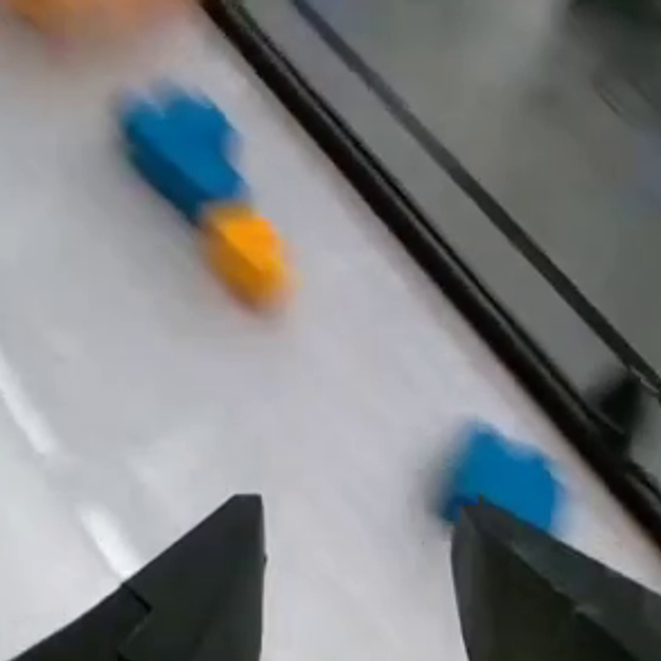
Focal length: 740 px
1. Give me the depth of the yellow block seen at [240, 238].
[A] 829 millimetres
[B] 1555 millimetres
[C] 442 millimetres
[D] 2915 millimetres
[C]
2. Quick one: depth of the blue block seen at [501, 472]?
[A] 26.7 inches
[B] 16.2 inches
[B]
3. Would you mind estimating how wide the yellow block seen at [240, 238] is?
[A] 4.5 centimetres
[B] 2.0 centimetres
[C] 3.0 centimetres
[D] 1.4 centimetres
[A]
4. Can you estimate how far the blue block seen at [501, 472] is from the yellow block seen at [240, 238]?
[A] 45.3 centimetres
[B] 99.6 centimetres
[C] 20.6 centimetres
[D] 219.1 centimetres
[C]
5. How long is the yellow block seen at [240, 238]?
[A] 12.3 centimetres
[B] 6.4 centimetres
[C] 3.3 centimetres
[B]
